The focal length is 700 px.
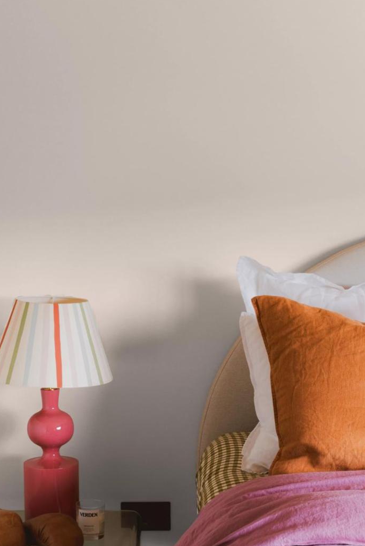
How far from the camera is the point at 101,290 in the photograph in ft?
6.68

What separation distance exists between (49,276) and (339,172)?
0.90m

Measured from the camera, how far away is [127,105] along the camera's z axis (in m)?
2.01

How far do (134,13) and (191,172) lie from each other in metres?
0.48

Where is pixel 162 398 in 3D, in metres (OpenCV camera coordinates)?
(-0.06, 0.37, 2.06)

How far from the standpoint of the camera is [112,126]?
201 cm

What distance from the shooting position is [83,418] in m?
2.05

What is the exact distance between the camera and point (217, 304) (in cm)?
205

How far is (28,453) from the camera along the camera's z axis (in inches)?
80.6

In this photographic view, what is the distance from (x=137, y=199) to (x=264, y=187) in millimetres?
373

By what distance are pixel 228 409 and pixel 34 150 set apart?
3.07 ft

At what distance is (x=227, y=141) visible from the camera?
203 centimetres

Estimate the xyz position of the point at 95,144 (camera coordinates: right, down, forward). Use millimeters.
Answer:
(-251, -371, 2014)

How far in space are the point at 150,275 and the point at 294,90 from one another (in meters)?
0.68

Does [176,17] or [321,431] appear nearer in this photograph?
[321,431]

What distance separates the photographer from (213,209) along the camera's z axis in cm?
204

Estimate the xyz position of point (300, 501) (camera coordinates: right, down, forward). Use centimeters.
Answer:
(21, 40, 123)

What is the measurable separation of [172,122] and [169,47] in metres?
0.21

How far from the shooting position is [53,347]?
171 centimetres

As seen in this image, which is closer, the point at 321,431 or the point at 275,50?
the point at 321,431
